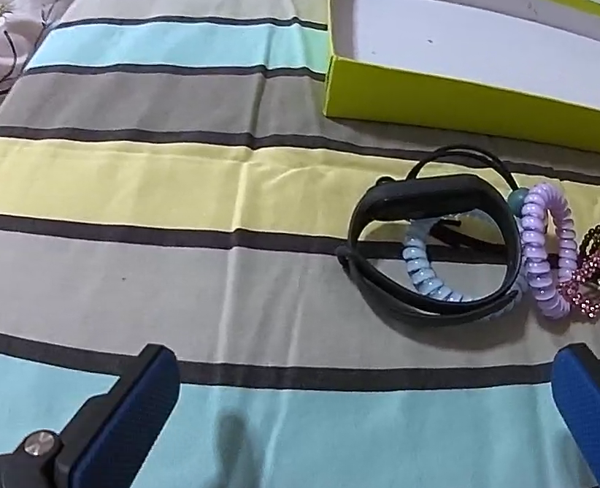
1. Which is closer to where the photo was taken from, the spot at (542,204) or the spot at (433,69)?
The spot at (542,204).
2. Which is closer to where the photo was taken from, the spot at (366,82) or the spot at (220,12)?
The spot at (366,82).
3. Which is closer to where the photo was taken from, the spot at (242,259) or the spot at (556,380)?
The spot at (556,380).
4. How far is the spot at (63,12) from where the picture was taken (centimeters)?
40.3 cm.
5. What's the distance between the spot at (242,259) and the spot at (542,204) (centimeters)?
11.4 cm.
